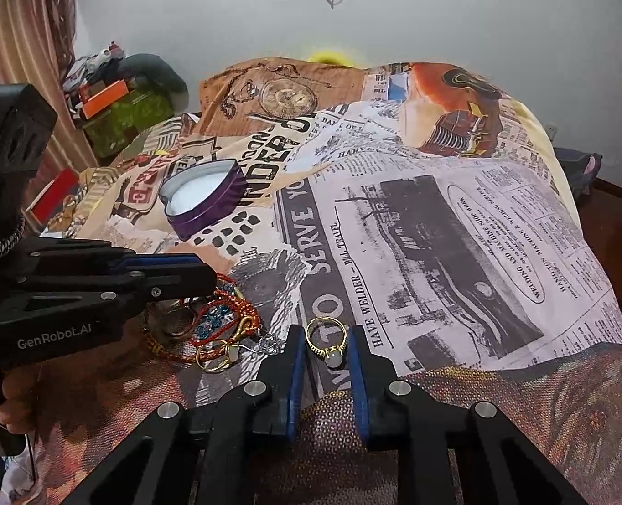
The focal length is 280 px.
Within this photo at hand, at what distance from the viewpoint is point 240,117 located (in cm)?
52.5

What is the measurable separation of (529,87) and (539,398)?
1536mm

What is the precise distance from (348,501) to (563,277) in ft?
0.665

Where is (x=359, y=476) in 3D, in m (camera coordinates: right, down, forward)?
(0.017, 0.080, 0.076)

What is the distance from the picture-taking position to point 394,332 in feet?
0.428

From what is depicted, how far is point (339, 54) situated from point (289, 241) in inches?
53.00

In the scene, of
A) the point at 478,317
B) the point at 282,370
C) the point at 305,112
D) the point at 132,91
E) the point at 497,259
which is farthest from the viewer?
the point at 132,91

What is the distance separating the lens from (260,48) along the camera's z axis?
1.163 metres

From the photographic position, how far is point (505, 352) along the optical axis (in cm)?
11.1

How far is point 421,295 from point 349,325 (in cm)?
5.0

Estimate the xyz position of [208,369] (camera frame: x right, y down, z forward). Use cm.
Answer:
(-4.9, 5.5, 11.9)

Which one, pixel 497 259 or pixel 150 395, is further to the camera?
pixel 497 259

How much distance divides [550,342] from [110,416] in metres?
0.237

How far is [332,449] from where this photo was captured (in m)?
0.082

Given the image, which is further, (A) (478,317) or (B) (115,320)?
(A) (478,317)

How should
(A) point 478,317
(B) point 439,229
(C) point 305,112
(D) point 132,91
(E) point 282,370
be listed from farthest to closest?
(D) point 132,91
(C) point 305,112
(B) point 439,229
(A) point 478,317
(E) point 282,370

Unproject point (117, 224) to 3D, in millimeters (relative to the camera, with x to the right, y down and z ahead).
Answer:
(-247, -38, 297)

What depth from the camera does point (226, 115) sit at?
53.1cm

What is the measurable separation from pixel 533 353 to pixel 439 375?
0.064 meters

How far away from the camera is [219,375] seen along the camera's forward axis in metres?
0.116

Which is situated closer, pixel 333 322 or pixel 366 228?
pixel 333 322

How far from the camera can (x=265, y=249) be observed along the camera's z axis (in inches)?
7.32

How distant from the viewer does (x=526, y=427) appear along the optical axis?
3.18 inches
